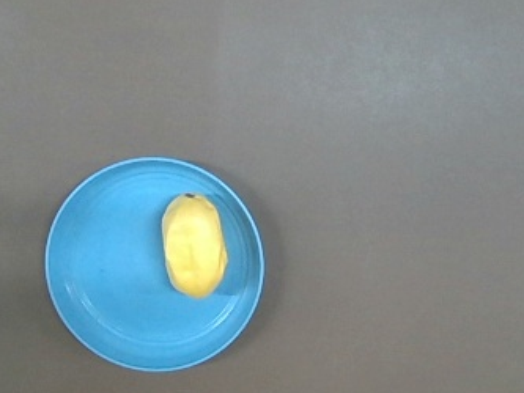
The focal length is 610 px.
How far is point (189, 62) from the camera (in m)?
0.55
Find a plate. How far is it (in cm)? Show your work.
Position in the image: (115, 301)
Endpoints: (46, 264), (263, 264)
Apparent size = 263 − 46 = 217 px
Physical size ≈ 19.6 cm
Depth = focal length × physical size / apparent size = 610 × 19.6 / 217 = 55.1 cm
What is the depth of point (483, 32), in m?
0.55
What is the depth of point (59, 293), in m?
0.55
